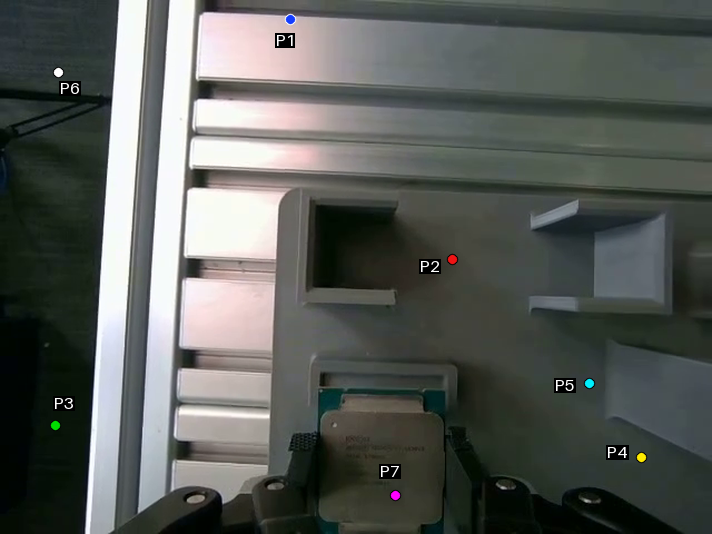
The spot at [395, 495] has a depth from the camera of 148 millimeters.
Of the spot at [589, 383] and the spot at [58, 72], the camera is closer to the spot at [589, 383].
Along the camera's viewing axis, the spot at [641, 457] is 184 millimeters out.
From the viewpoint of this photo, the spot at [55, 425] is 1030 millimeters away.
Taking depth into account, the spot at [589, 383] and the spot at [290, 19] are 205 millimeters apart.
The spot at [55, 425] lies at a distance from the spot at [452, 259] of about 1184 millimeters.
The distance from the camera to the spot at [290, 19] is 197 millimeters.
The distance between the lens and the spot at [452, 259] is 187 millimeters.
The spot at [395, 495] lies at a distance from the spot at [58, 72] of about 1319 millimeters.
